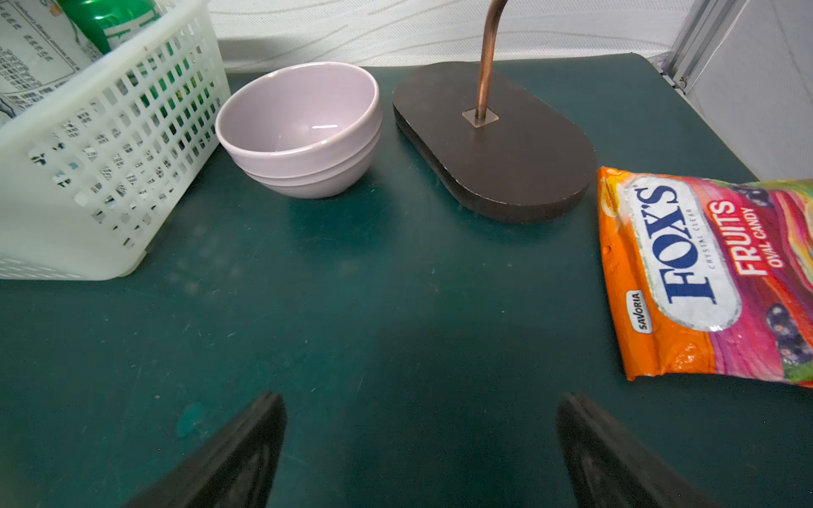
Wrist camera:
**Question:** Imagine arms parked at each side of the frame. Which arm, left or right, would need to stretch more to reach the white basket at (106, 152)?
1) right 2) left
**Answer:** 1) right

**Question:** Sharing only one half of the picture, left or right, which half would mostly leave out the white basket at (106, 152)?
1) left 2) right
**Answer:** 2) right

